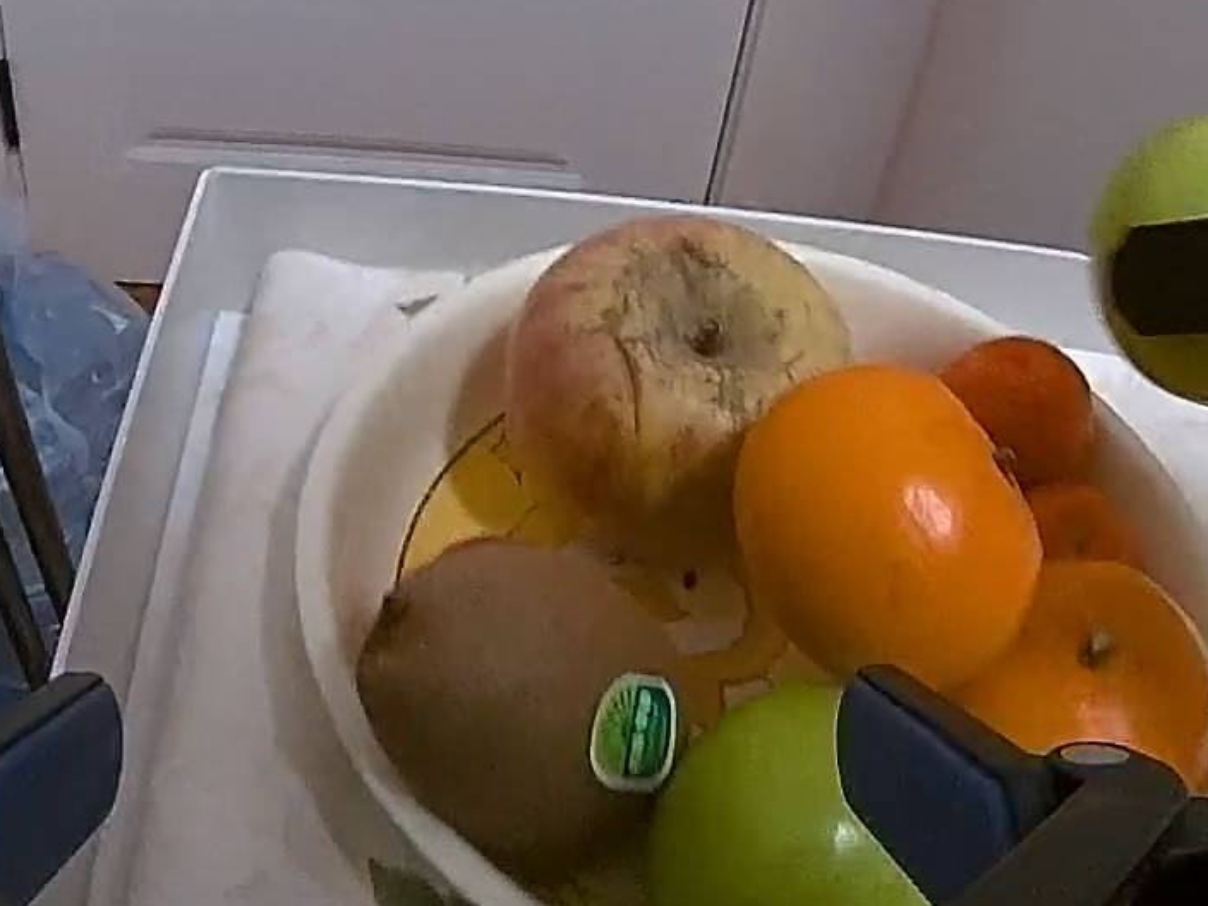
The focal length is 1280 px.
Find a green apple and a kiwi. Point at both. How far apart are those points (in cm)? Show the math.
Green apple: pixel (757, 858), depth ≈ 18.7 cm
Kiwi: pixel (517, 704), depth ≈ 19.5 cm
Offset across the image ≈ 4.4 cm
Depth offset = 19.5 - 18.7 = 0.8 cm
Straight-line distance = √(offset across the image² + depth offset²) = √(4.4² + 0.8²) = 4.5 cm
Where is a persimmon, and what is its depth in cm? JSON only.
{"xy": [886, 524], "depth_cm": 19.4}
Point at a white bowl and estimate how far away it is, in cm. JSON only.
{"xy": [328, 584], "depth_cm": 23.8}
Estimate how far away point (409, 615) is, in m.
0.20
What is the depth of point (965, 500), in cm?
19.6
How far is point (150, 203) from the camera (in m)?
1.40
